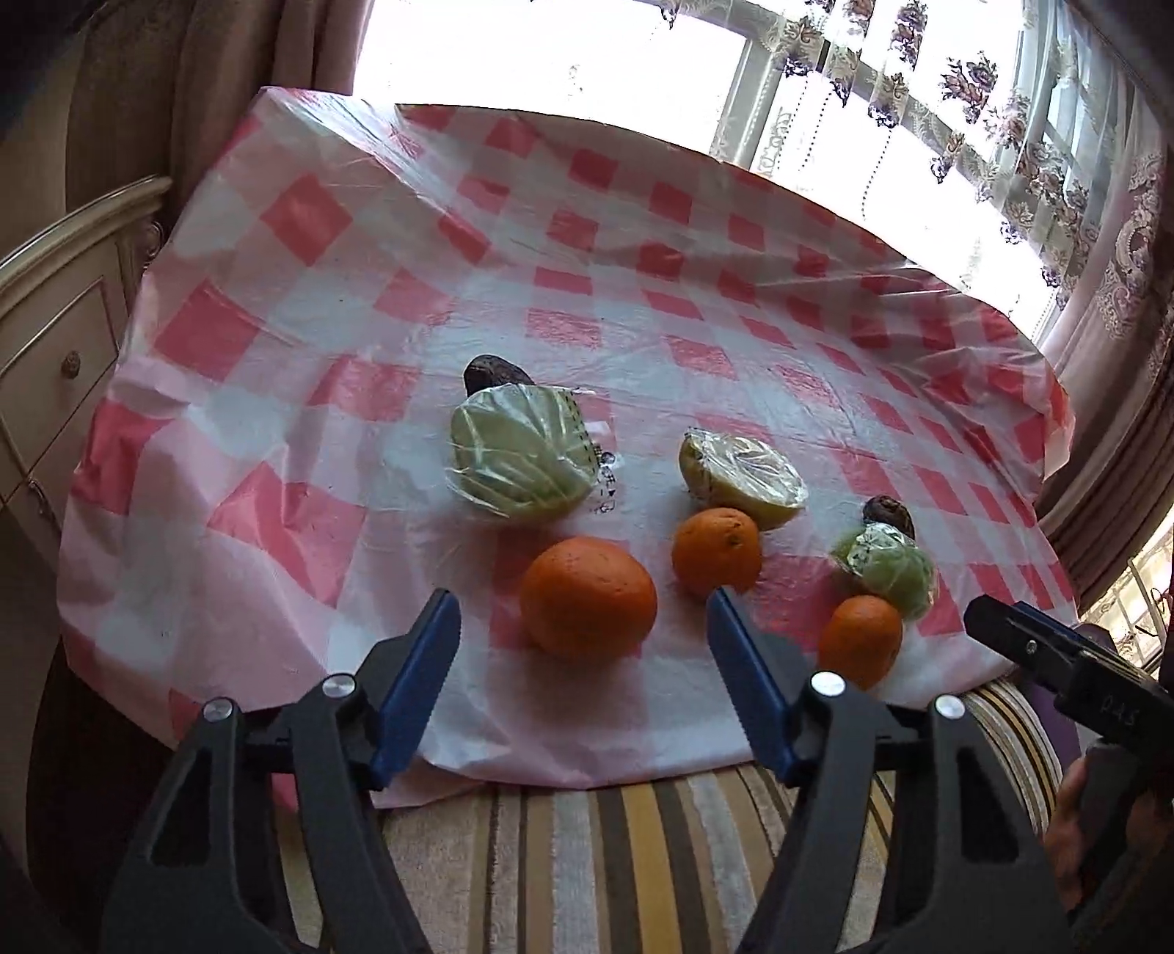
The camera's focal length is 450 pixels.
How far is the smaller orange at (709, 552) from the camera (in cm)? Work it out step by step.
Real size ≈ 3.7 cm
Edges: (671, 560), (762, 543)
Size in pixels = √((762 - 671)² + (560 - 543)²) = 93 px
Distance = focal length · real size / size in pixels = 450 · 3.7 / 93 = 17.9 cm
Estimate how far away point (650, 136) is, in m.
0.464
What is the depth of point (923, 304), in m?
0.493
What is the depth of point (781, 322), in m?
0.499
